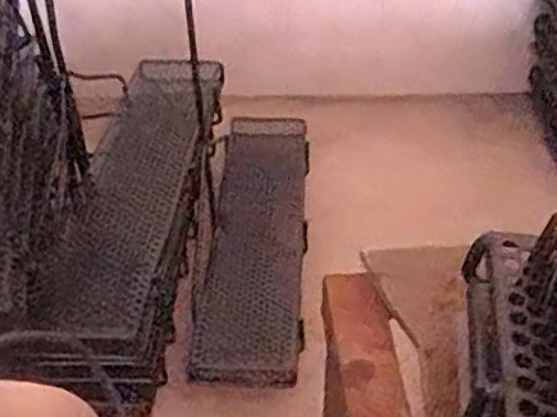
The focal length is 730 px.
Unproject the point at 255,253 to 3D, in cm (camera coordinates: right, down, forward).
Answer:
(-3.9, 7.7, 123.1)

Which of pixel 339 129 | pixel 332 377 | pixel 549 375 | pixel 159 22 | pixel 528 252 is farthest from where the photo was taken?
pixel 339 129

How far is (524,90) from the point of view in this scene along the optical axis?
5.138ft

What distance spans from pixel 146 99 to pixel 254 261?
0.337 metres

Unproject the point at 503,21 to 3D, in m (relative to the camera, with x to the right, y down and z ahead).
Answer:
(0.488, -0.407, 1.563)

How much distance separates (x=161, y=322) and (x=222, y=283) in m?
0.136

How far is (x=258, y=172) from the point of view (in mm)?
1383

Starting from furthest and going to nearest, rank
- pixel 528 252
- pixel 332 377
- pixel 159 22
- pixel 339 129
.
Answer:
pixel 339 129 → pixel 159 22 → pixel 332 377 → pixel 528 252

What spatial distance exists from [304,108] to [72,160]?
0.711m

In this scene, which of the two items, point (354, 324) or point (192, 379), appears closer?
point (354, 324)

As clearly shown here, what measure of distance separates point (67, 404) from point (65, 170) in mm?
753

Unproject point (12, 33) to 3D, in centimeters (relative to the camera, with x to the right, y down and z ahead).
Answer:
(-36.6, -24.1, 101.2)

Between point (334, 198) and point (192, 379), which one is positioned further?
point (334, 198)

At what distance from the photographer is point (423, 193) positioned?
149.8 centimetres

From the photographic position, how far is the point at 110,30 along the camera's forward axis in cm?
149.7

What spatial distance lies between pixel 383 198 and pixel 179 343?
63.5cm

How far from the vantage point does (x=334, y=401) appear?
1.468 feet

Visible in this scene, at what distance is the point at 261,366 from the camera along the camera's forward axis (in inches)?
40.42

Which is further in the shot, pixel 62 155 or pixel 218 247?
pixel 218 247

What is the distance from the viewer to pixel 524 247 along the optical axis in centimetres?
36.7

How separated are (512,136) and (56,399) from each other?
4.384ft

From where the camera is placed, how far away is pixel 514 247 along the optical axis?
37.0cm

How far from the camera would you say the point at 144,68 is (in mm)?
1293
